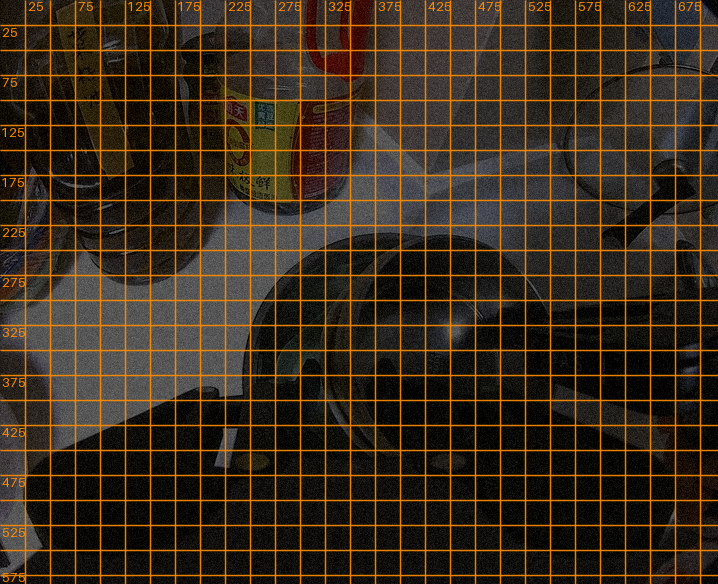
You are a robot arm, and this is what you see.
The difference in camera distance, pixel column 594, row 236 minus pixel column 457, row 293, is 0.18m.
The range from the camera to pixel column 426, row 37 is 0.19m.
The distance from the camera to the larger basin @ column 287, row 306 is 0.21m.
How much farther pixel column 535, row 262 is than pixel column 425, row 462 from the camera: 0.25m.
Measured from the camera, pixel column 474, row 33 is 0.16m away.
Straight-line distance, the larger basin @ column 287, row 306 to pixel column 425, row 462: 0.16m.
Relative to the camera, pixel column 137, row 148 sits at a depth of 0.15m.
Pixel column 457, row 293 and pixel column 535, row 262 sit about 0.19m from each other.
